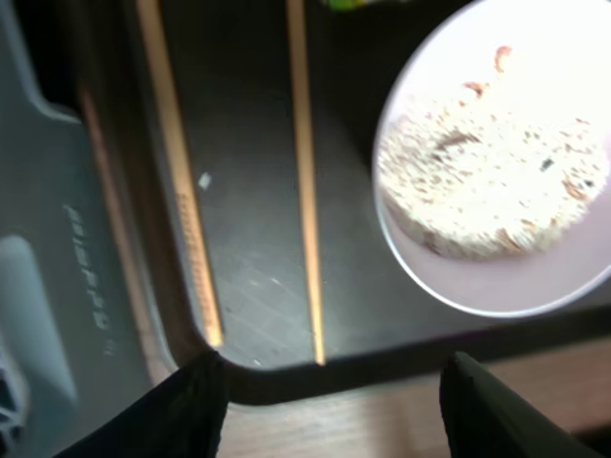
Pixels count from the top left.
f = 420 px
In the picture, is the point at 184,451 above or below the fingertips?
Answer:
below
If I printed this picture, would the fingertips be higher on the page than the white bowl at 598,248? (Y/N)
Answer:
N
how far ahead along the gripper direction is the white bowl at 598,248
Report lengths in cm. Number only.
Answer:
8.5
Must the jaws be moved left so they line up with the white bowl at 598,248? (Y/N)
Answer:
N
